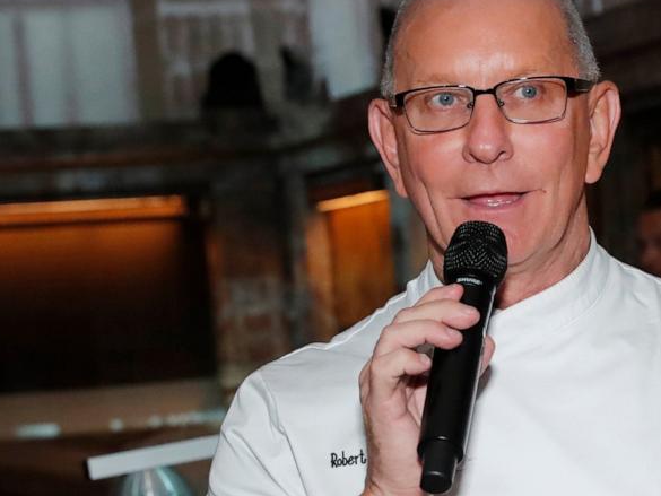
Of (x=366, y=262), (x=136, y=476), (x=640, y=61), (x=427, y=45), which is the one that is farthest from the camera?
(x=366, y=262)

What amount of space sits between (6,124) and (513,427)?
7.64 metres

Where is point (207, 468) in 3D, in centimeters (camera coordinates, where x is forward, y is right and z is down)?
(203, -17, 30)

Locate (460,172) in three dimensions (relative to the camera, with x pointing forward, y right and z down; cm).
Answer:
(109, 10, -6)

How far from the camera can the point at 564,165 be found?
43.6 inches

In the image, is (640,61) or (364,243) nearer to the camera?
(640,61)

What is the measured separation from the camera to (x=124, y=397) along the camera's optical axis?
8.57 metres

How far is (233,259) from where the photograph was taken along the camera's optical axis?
8.47 m

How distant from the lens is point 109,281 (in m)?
8.65

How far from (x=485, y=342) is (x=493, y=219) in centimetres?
16

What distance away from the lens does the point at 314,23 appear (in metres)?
8.42

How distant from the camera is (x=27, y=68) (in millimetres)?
8458

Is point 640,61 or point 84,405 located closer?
point 640,61

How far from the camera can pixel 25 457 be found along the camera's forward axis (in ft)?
14.1

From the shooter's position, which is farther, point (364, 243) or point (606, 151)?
point (364, 243)

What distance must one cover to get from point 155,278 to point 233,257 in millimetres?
495

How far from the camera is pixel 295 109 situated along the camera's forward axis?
8.45 metres

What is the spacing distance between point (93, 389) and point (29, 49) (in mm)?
1990

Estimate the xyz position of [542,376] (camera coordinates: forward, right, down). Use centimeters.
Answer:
(115, 16, 10)

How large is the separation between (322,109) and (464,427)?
748cm

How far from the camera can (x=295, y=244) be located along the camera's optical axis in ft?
27.3

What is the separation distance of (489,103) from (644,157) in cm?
472

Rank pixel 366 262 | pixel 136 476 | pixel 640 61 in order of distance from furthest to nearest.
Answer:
pixel 366 262
pixel 640 61
pixel 136 476
